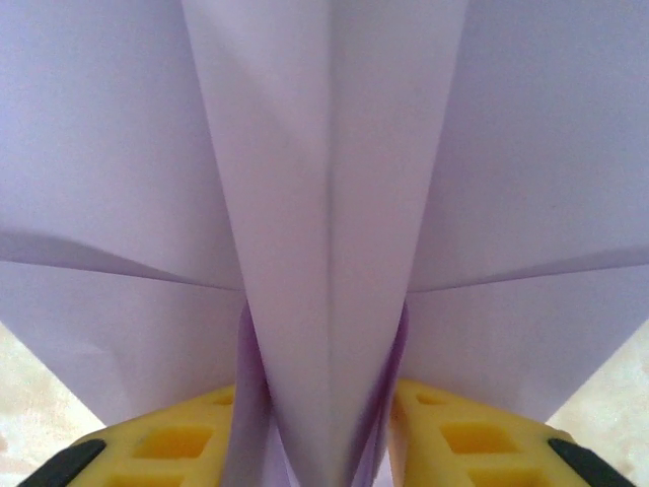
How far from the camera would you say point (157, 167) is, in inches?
3.1 in
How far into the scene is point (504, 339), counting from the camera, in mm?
96 mm
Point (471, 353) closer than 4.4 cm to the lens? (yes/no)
No
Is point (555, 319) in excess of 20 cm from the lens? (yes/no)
No
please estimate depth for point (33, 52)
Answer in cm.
7.2 cm
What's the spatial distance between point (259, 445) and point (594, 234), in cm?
8.9 cm
